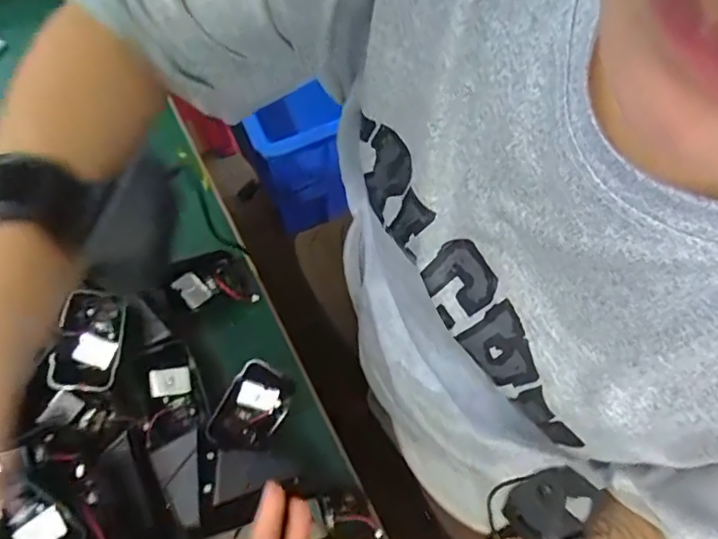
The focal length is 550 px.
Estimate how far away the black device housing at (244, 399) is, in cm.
40.5
